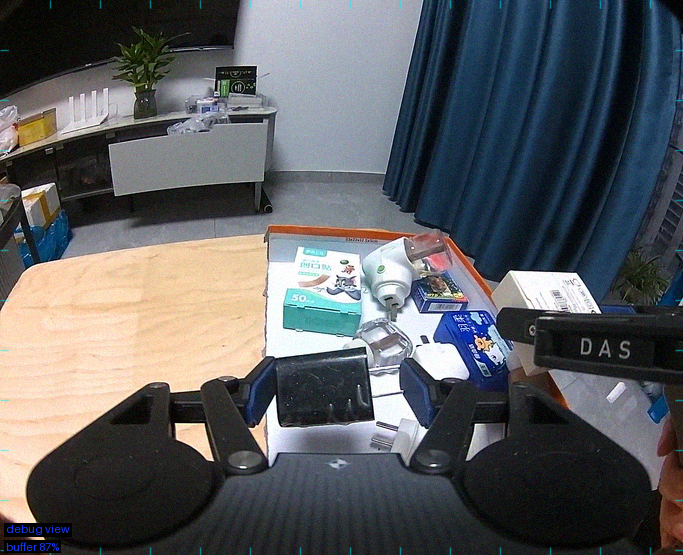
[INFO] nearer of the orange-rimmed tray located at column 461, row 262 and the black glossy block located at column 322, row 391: black glossy block
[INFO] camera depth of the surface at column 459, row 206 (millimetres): 1270
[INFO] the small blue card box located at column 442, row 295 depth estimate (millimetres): 341
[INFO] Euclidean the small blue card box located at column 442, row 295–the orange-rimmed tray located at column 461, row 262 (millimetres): 57
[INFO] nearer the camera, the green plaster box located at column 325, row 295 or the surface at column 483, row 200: green plaster box located at column 325, row 295
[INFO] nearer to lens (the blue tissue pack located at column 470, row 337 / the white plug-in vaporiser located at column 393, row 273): blue tissue pack
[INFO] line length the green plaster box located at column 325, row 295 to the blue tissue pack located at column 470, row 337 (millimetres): 138
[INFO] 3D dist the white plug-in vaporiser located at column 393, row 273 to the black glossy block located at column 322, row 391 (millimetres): 202
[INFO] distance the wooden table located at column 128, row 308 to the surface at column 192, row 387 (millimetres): 132
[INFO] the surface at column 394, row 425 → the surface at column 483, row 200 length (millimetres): 1183
